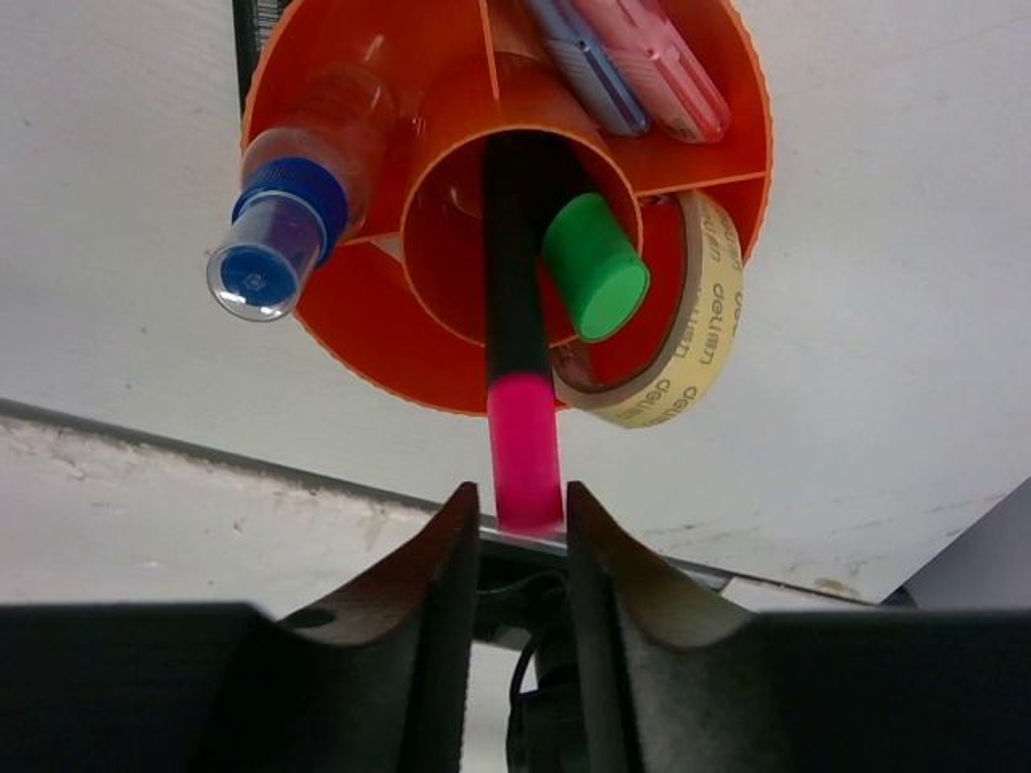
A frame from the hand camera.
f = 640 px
what is distance of the green-capped marker at x=593, y=264 to the camera
A rough figure will do.

16 cm

How long is the green-capped marker at x=593, y=264 please? A rough figure will do.

4 cm

What's the as-the-crow-flies distance from the spray bottle at x=276, y=240 to the central cup at x=443, y=240? A rough figure will do.

8 cm

For this image, determine the depth of the cream tape roll. A rough figure will do.

17 cm

The green-capped marker at x=593, y=264 and the cream tape roll at x=711, y=306: distance? A rough figure will do.

4 cm

Which has the larger distance to the camera, the spray bottle or the pink marker at x=662, y=66?

the pink marker

Of the central cup and the black marker at x=525, y=453, which has the smaller depth?

the black marker

